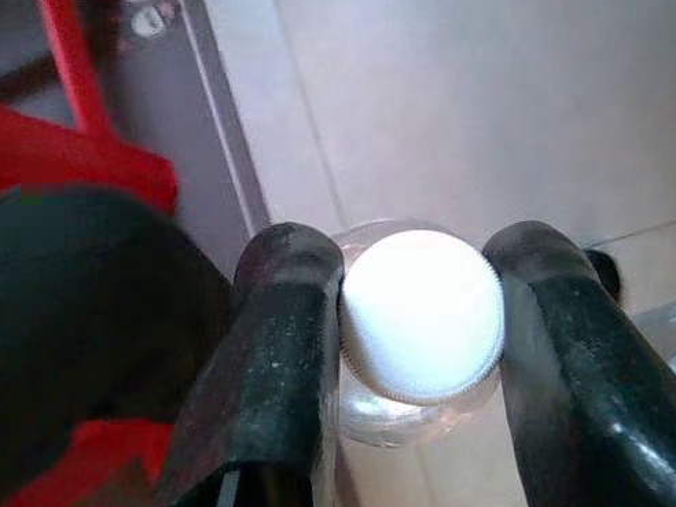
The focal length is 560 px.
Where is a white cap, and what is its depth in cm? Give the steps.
Location: (422, 301)
Opposite edges: (422, 230), (422, 403)
Span in the image = 403 - 230 = 173 px
Real span ≈ 2.7 cm
Depth = focal length × real span / span in the image = 560 × 2.7 / 173 = 8.7 cm
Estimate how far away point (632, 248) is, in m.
0.63
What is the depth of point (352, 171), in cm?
69.5
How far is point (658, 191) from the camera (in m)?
0.63
